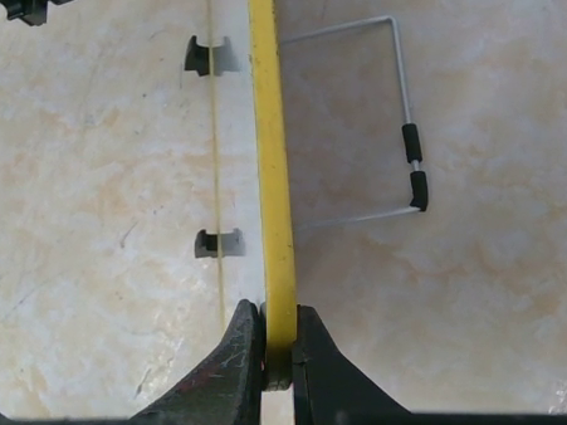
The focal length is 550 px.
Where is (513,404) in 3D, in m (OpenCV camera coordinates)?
(0.138, 0.115, 0.315)

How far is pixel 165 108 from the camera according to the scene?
477 millimetres

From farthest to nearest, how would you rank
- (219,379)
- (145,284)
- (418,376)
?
(145,284) → (418,376) → (219,379)

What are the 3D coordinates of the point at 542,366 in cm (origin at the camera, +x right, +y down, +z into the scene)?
(15.5, 9.2, 31.3)

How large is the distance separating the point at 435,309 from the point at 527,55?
0.591 ft

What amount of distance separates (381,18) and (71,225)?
0.316 metres

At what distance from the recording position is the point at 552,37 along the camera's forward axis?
1.176 ft

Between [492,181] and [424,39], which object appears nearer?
[492,181]

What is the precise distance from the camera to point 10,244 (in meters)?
0.515

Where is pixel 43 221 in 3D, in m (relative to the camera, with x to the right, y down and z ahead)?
(-0.220, 0.009, 0.505)

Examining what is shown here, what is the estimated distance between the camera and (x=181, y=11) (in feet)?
1.627

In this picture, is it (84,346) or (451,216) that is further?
(84,346)

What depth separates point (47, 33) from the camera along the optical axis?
0.563 meters

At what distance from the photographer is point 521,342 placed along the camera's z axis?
0.321 meters

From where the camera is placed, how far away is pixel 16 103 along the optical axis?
21.96 inches

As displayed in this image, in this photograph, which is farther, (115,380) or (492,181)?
(115,380)

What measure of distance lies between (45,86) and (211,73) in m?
0.197

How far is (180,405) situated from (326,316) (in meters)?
0.301

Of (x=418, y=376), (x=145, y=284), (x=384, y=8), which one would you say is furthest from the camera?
(x=145, y=284)

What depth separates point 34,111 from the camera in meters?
0.545

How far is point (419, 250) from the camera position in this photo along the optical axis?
1.179ft

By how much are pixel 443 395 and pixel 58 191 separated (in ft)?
1.237

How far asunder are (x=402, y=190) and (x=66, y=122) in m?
0.331
